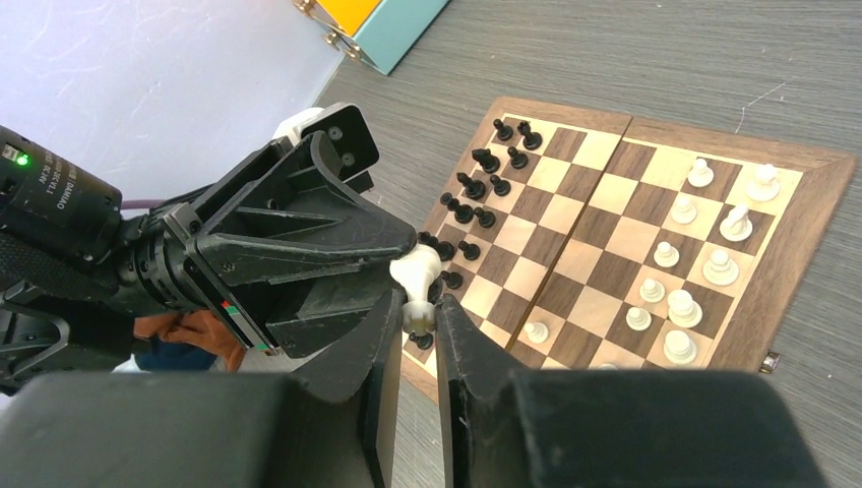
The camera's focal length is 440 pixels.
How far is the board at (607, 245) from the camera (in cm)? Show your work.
Physical size ~ 29.4 cm
Opposite edges: (429, 215), (800, 278)
Apparent size = sqrt((800 - 429)**2 + (278 - 215)**2) = 376 px
Depth = focal length * physical size / apparent size = 440 * 29.4 / 376 = 34.4 cm
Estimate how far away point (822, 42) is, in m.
0.33
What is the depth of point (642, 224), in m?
0.33
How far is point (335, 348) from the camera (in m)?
0.10
